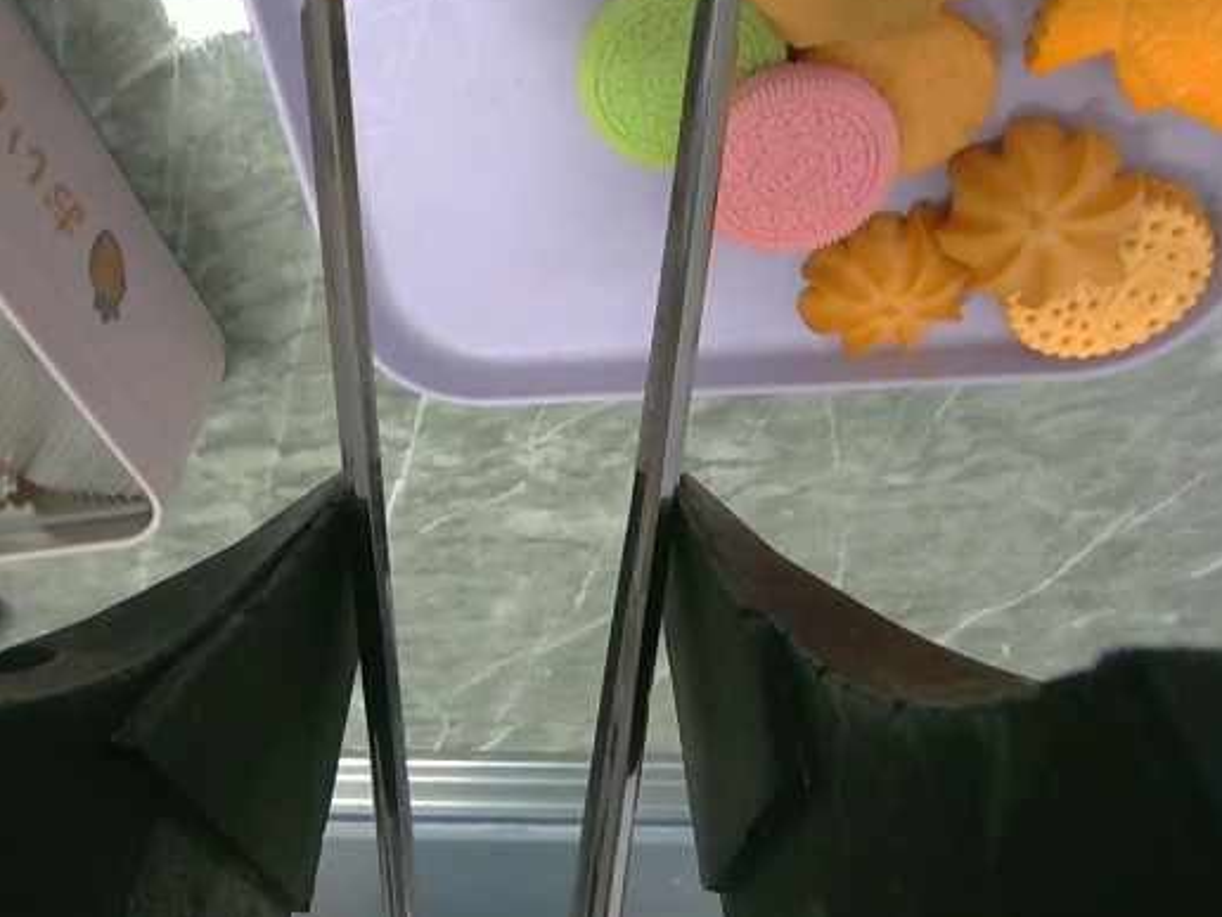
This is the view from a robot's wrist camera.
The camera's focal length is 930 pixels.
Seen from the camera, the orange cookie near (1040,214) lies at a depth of 7.9 inches.
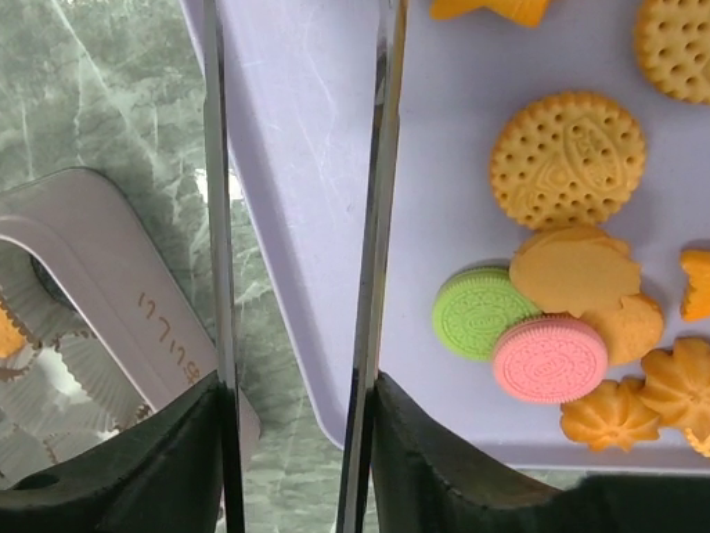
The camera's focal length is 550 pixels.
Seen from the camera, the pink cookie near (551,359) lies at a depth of 8.6 inches.
